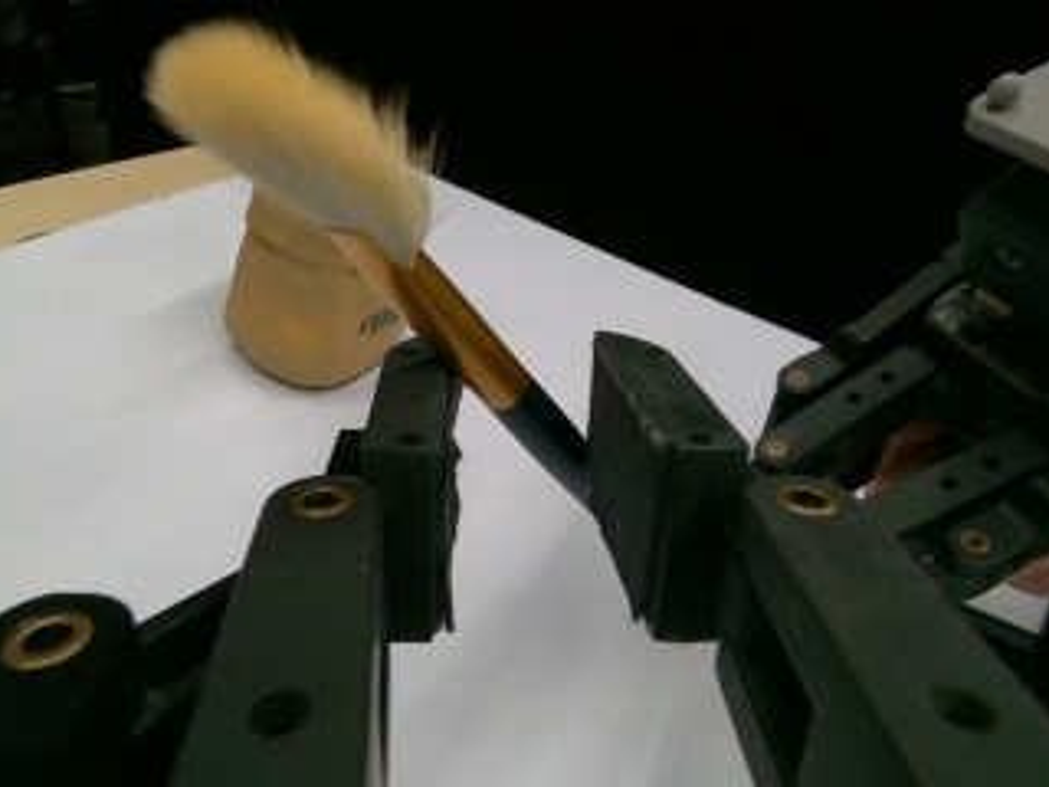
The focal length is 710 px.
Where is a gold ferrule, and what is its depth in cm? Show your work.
Position in the image: (421, 293)
Edges: (371, 240), (519, 402)
Size in pixels = √((519 - 371)² + (402 - 240)²) = 219 px
Physical size ≈ 3.3 cm
Distance = focal length × physical size / size in pixels = 710 × 3.3 / 219 = 10.7 cm
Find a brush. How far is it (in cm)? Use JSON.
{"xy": [257, 103], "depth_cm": 9.0}
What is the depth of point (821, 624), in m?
0.058
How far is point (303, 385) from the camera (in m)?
0.302
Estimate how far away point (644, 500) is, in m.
0.086
